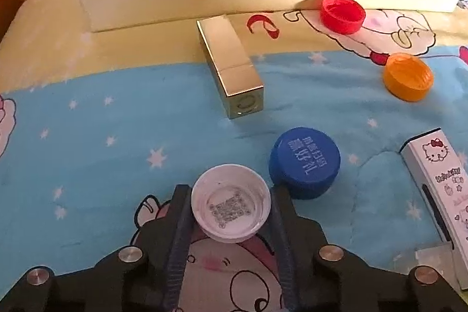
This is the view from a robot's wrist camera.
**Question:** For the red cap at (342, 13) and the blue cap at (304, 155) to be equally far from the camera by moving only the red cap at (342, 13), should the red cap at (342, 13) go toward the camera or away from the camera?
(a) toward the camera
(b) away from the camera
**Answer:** a

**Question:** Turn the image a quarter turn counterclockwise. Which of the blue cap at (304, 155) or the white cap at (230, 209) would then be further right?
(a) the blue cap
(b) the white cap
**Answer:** b

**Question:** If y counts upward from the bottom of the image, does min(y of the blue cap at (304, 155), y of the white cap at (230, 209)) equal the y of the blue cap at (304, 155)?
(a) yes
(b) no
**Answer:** b

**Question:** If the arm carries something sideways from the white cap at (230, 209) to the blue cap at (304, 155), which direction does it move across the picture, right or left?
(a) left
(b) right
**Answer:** b

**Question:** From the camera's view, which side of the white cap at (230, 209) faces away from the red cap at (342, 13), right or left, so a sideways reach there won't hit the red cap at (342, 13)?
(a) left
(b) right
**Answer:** a

